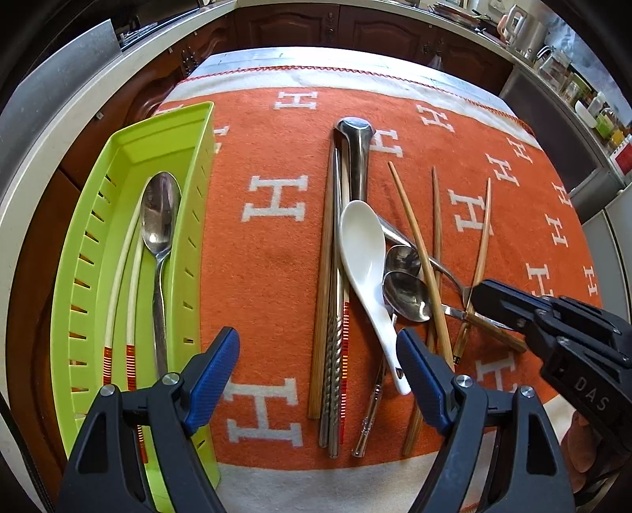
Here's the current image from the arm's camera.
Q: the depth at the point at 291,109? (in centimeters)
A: 22.4
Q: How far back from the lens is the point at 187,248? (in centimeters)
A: 12.9
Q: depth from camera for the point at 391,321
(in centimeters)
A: 14.1
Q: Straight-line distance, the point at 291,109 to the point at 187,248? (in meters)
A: 0.194
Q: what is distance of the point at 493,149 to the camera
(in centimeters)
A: 23.2
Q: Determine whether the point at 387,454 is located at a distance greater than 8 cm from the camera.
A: Yes
